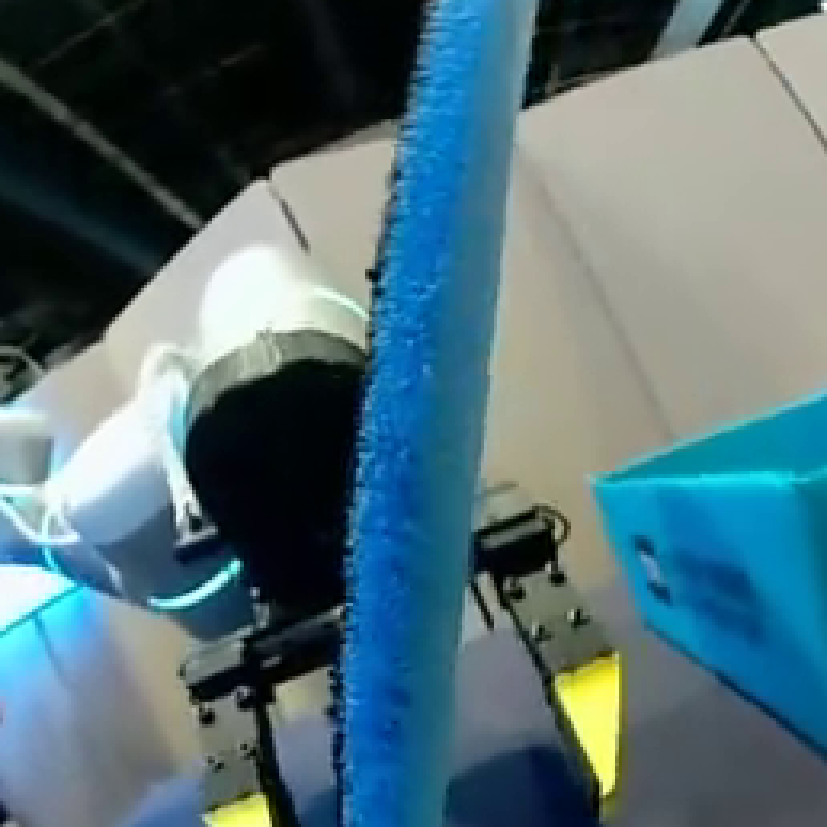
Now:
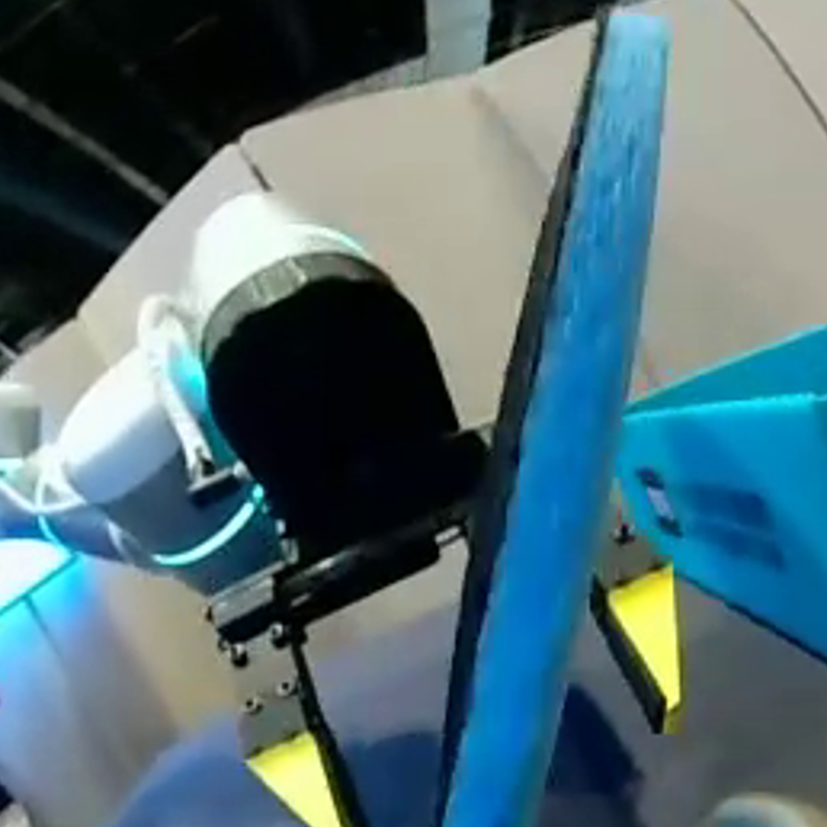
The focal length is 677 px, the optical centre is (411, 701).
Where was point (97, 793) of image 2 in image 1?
[93, 816]
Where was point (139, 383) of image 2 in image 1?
[138, 432]
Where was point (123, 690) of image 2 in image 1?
[125, 716]
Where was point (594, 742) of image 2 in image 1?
[564, 805]
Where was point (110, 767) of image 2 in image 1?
[107, 792]
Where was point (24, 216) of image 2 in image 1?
[58, 233]
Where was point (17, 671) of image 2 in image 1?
[21, 689]
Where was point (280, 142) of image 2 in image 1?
[309, 180]
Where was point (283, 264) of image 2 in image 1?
[264, 342]
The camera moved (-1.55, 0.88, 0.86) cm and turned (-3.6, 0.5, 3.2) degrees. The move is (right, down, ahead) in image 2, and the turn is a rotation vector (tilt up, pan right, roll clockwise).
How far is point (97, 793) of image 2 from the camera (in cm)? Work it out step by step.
Same point in image 1: (93, 816)
Lens distortion: too large to triangulate
Depth ~ 212.2 cm
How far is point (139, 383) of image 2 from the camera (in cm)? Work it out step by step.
Same point in image 1: (138, 432)
Lens distortion: too large to triangulate
Depth ~ 31.3 cm
